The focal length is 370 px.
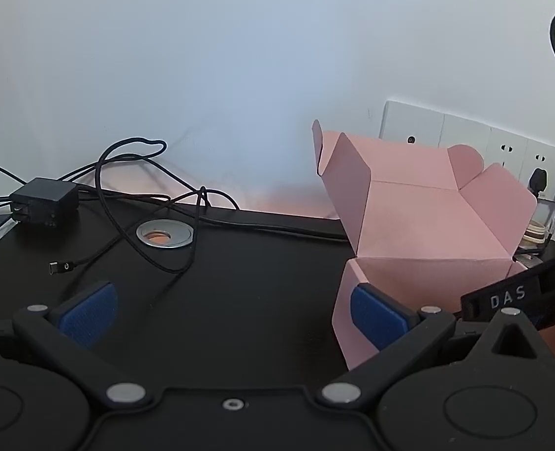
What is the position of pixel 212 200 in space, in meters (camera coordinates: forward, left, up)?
(0.446, 0.079, 0.030)

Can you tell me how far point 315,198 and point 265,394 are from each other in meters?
0.41

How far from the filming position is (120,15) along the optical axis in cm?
35.3

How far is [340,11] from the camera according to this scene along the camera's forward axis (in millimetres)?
380

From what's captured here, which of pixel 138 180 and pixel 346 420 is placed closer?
pixel 346 420

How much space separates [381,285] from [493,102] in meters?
0.36

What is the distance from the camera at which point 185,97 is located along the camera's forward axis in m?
0.40

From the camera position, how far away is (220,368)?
0.21 metres

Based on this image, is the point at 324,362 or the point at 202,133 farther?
the point at 202,133

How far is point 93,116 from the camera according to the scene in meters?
0.40

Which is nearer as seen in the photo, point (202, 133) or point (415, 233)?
point (415, 233)

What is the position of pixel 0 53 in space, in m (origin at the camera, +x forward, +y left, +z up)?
(0.343, 0.360, 0.224)

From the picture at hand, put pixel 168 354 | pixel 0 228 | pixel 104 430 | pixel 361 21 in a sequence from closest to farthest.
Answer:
pixel 104 430 < pixel 168 354 < pixel 0 228 < pixel 361 21

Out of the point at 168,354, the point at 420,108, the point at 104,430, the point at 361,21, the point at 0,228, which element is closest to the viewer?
the point at 104,430

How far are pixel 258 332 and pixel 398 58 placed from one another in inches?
14.18

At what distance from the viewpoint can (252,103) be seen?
41.5 centimetres

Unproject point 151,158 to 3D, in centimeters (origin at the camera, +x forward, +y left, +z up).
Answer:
(42.7, 15.3, 8.1)

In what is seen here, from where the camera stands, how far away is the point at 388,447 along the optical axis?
50 millimetres

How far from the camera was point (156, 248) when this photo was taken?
32.4 centimetres

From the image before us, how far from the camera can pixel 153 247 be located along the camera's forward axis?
323 mm

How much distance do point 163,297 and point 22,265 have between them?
0.416ft

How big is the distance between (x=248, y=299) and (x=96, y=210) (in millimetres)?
206

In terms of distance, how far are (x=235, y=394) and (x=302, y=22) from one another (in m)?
0.42
